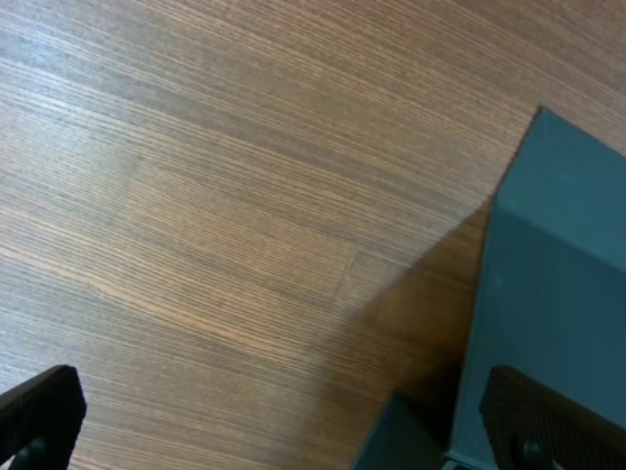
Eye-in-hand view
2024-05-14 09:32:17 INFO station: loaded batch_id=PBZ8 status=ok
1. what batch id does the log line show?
PBZ8
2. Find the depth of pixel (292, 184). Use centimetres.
29.5
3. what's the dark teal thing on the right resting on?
a brown wood-look surface
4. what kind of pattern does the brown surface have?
streaky wood grain lines
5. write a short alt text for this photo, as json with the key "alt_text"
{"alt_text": "a dark teal object casting a shadow on a brown wood-grain surface, with black gripper tips at the lower edges"}
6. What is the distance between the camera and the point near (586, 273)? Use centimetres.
34.5
